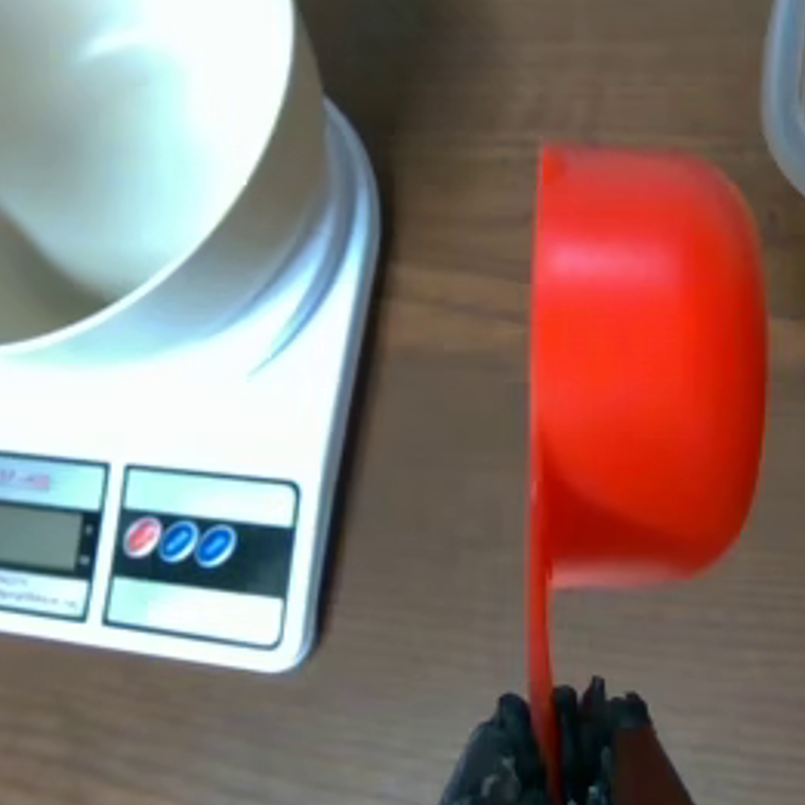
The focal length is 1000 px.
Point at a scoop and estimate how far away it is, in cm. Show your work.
Position in the image: (649, 325)
Edges: (532, 481), (754, 485)
Size in the image = sqrt((754 - 532)^2 + (485 - 481)^2) = 222 px
Physical size: about 2.5 cm
Depth = focal length * physical size / size in the image = 1000 * 2.5 / 222 = 11.3 cm
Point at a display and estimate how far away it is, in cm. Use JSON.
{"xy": [10, 535], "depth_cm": 35.2}
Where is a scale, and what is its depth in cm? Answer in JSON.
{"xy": [134, 476], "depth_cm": 34.4}
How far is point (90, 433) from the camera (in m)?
0.350
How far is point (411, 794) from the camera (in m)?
0.318
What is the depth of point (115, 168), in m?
0.357
